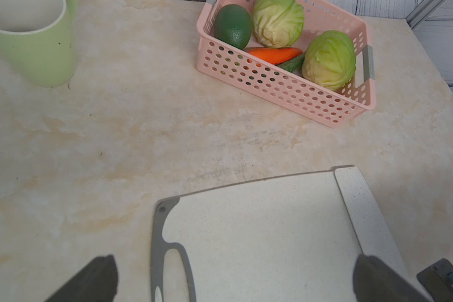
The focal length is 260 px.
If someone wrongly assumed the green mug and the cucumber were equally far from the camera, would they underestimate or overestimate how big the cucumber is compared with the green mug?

Underestimate

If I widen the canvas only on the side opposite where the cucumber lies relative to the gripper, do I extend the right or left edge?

Left

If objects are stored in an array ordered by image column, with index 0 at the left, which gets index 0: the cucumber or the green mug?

The green mug

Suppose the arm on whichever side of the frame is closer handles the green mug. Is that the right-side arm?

No

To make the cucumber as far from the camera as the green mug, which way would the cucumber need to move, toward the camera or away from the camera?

Toward the camera

